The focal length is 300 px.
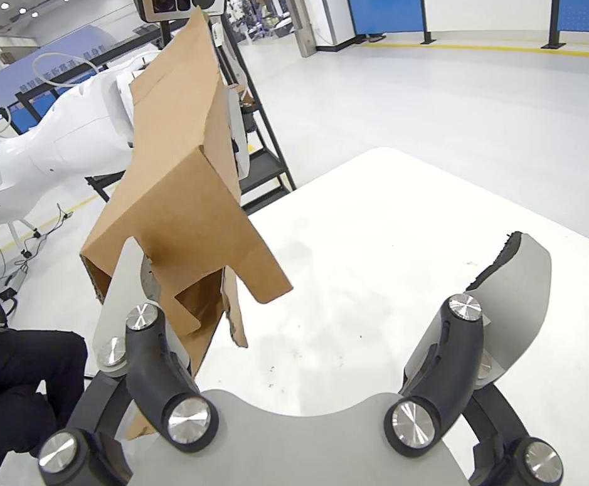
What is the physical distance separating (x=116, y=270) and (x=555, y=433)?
368 millimetres

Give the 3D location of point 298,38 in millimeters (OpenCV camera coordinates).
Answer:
(-3, -2989, 4201)

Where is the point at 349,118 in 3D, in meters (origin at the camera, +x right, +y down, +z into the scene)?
(0.425, -1.020, 2.436)

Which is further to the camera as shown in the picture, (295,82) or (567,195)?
(295,82)

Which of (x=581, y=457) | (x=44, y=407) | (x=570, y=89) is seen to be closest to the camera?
(x=581, y=457)

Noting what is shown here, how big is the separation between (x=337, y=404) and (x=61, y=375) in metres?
0.923

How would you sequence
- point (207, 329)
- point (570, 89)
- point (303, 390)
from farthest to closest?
1. point (570, 89)
2. point (303, 390)
3. point (207, 329)

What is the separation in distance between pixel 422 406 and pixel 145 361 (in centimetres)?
6.5

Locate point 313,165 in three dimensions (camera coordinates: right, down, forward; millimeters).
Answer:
(100, -527, 2089)

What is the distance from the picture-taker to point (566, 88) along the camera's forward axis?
1.711 meters

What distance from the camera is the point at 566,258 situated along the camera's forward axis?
0.352 meters

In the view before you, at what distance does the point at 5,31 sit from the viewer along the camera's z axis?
4.083 metres

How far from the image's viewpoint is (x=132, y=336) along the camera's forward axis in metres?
0.084

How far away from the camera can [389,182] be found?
23.19 inches

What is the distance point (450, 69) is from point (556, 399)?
300.1cm

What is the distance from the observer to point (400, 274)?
434 millimetres

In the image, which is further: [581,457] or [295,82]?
[295,82]

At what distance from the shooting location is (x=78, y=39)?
357.9 centimetres

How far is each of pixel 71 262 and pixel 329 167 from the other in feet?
6.477

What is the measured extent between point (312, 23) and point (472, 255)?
15.934 ft

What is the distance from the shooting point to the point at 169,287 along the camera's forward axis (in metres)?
0.151

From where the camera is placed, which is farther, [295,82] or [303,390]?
[295,82]

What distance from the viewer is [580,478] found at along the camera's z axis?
226 mm
